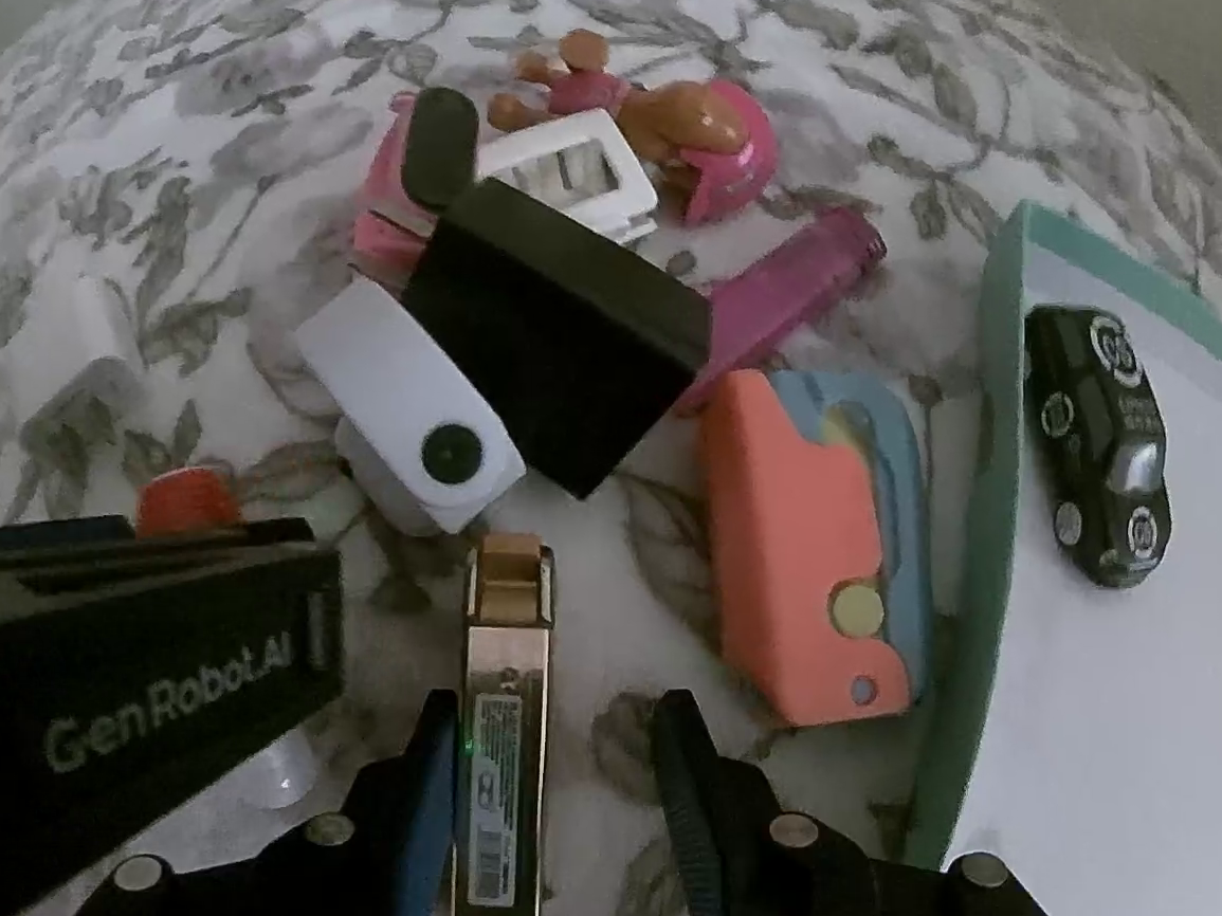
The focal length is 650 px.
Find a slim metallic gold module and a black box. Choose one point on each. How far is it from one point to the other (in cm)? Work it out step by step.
Slim metallic gold module: at (509, 576), depth ≈ 11.4 cm
Black box: at (580, 343), depth ≈ 10.3 cm
Offset in the image plane ≈ 4.0 cm
Depth offset = 11.4 - 10.3 = 1.1 cm
Straight-line distance = sqrt(offset in the image plane^2 + depth offset^2) = sqrt(4.0^2 + 1.1^2) = 4.1 cm
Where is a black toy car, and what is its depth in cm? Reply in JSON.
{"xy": [1084, 381], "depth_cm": 10.8}
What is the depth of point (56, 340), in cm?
13.8
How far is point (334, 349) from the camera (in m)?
0.100
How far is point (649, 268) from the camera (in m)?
0.112
